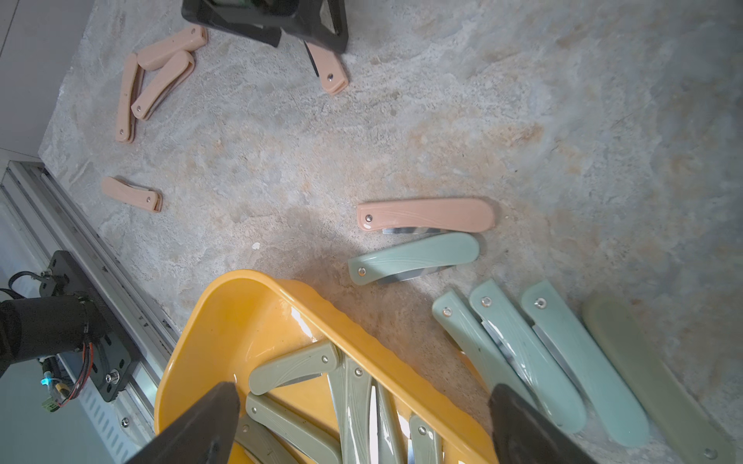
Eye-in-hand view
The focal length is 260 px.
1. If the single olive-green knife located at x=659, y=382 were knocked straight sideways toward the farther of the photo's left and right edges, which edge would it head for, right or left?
Left
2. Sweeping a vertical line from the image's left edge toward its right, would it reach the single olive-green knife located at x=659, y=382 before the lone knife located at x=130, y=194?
No
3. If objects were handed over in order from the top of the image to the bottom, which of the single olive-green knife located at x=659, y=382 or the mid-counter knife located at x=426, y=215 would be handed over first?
The mid-counter knife
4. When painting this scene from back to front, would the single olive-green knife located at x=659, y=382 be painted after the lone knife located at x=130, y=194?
Yes
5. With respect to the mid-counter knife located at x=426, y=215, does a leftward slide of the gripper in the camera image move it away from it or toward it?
Away from it
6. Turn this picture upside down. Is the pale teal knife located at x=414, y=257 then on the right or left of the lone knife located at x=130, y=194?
Left
